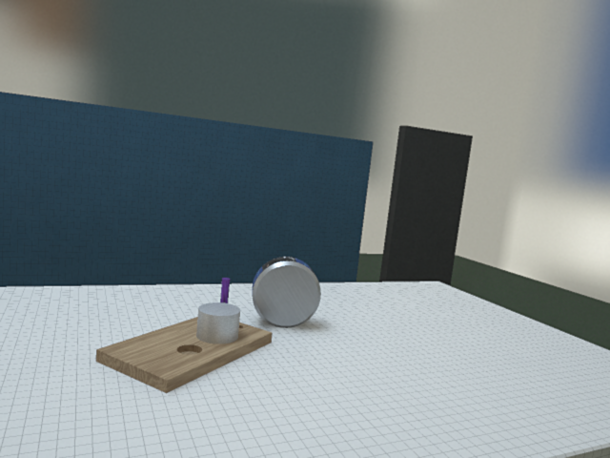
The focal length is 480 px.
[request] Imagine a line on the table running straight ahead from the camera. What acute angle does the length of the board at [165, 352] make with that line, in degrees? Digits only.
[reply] 29
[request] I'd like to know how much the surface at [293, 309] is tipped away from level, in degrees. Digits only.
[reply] 90
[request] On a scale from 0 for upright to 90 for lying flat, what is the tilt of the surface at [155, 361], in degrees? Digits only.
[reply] 90
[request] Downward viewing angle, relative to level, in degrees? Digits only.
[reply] 8
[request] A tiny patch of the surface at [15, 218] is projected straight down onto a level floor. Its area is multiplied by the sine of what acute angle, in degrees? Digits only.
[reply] 0
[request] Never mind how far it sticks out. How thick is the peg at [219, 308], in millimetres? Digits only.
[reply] 44
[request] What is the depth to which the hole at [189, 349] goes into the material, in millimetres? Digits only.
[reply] 7
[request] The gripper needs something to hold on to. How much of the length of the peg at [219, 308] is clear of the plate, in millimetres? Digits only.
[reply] 30
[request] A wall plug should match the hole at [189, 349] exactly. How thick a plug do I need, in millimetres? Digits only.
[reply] 25
